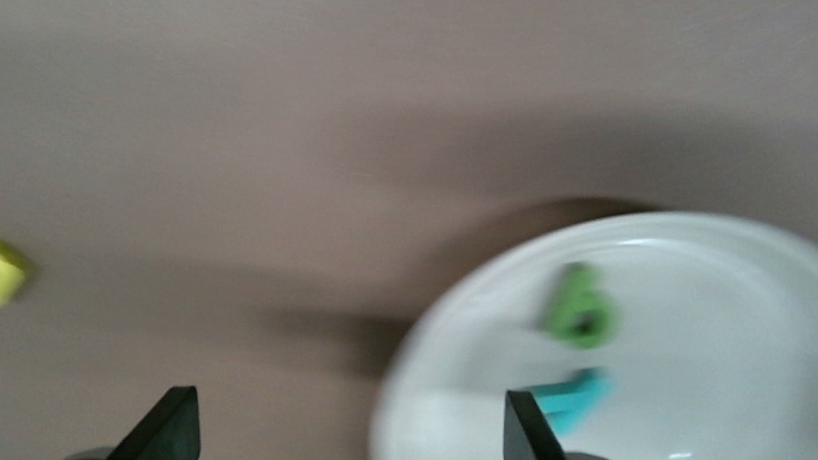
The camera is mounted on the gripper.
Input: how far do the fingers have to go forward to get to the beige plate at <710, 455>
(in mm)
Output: It's 55 mm.
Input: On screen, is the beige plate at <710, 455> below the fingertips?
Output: Yes.
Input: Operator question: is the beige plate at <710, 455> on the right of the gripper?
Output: yes
